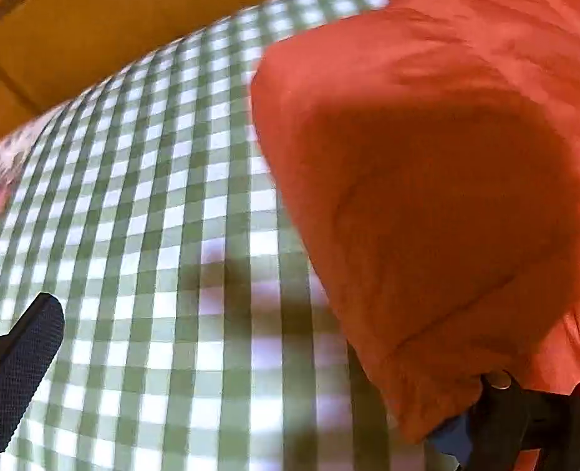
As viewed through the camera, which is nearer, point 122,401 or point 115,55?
point 122,401

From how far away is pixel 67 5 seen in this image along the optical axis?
295 mm

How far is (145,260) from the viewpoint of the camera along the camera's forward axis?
227 mm

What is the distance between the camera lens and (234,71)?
0.984 ft

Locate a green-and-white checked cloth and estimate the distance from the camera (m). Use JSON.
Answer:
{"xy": [159, 250], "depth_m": 0.228}

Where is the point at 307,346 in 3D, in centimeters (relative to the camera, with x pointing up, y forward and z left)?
(-5.2, 17.5, -0.9)

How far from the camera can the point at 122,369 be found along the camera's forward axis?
0.633 feet

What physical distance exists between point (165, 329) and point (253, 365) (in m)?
0.056

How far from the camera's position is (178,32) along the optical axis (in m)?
0.357

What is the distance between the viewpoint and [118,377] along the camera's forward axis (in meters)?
0.191

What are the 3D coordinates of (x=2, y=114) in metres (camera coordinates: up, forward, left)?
(0.158, 0.394, 0.386)

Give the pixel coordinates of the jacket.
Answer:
(502, 150)

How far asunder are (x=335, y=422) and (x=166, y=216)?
0.533 feet

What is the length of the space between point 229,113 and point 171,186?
2.82 inches

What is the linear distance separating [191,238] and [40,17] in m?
0.317

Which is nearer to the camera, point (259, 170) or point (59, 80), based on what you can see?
point (259, 170)

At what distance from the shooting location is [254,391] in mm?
171

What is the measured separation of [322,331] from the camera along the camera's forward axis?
0.177 m
